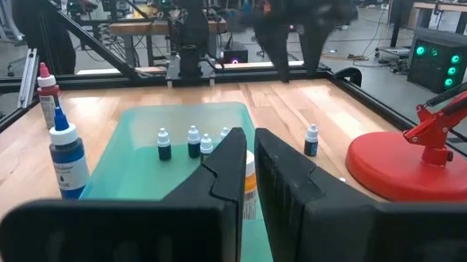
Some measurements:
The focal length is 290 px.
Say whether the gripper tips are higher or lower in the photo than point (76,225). In the photo, the gripper tips appear higher than point (76,225).
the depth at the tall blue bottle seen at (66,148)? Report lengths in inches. It's about 11 inches away.
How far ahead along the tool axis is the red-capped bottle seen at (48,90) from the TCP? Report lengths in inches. 10 inches in the pointing direction.
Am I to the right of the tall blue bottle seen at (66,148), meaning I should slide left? yes
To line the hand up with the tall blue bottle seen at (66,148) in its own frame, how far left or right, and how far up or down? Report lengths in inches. Go 6 inches left and 3 inches down.
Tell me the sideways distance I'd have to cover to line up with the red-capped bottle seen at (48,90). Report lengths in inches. Roughly 9 inches left.
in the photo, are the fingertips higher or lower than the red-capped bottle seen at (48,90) The fingertips are lower in the photo.
